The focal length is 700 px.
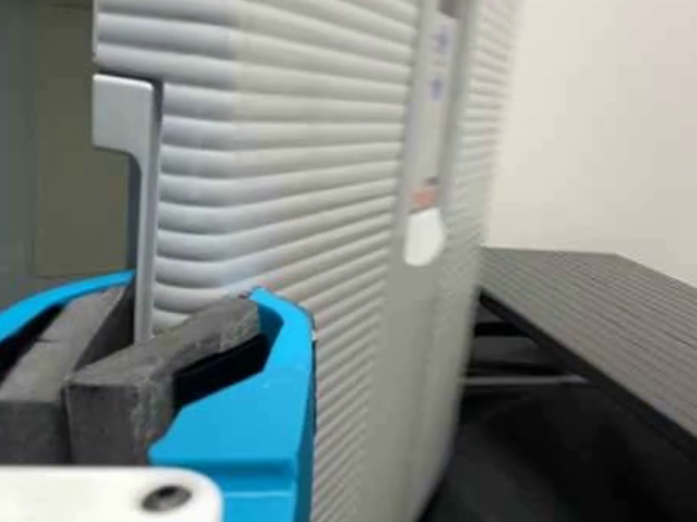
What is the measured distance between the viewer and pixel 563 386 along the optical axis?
2.113 feet

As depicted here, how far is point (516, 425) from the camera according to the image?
574 millimetres

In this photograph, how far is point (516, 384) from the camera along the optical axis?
639mm

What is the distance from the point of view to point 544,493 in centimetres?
49.1

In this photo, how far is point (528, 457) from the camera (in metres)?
0.529

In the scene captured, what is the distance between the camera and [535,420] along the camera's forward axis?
0.582 meters

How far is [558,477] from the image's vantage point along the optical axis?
50.8 centimetres
